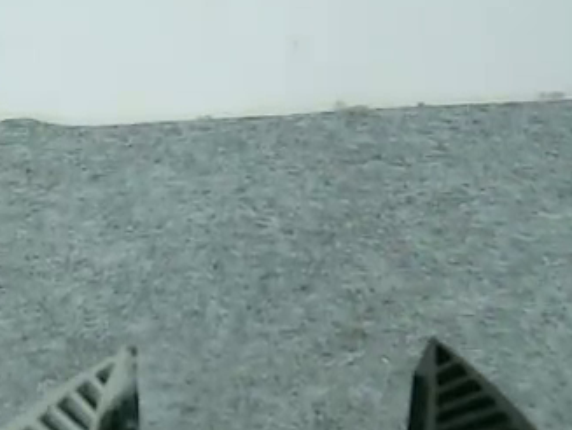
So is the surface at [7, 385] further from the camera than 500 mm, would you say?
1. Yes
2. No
2
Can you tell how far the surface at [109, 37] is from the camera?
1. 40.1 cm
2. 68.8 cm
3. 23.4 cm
1
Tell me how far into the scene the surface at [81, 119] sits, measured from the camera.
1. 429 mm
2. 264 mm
1
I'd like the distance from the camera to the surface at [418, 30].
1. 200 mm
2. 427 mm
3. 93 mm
2
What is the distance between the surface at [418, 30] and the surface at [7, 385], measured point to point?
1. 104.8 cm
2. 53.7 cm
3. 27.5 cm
3
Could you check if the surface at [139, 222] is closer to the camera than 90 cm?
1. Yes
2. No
1
